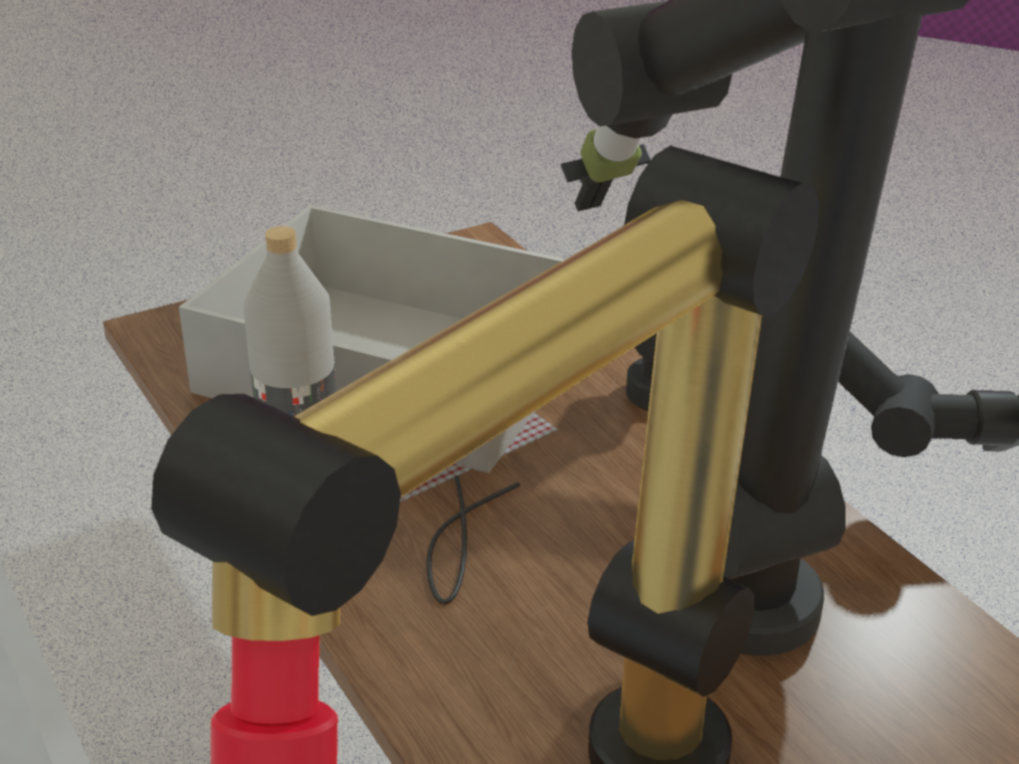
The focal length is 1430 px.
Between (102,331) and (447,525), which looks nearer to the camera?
(447,525)

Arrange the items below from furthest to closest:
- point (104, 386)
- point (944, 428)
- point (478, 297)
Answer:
point (104, 386), point (478, 297), point (944, 428)

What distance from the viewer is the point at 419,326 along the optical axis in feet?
6.14

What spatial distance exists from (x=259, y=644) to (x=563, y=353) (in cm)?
25.1

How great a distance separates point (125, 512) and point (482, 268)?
109.3cm

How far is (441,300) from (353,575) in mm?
1110

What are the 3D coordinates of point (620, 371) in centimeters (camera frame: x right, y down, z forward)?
(13.9, -1.3, 179.0)

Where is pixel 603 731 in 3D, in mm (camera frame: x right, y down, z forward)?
(82, 303, 1238)

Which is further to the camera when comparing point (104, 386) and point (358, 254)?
point (104, 386)

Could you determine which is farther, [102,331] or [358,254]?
[102,331]

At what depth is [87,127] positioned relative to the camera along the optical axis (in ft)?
13.43

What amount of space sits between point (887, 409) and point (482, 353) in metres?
0.75

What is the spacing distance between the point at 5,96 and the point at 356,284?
2.78m

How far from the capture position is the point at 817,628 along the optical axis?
139.0 cm

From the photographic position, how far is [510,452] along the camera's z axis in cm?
164.4

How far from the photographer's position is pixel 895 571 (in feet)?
4.83

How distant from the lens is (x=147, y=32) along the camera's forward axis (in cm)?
477.0

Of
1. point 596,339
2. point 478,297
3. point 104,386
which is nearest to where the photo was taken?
point 596,339

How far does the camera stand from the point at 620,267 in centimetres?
91.0

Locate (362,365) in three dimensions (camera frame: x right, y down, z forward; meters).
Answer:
(-0.165, -0.018, 1.605)

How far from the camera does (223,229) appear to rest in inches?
140.41

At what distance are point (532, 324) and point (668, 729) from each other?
1.553 ft

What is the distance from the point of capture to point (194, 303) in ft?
5.56
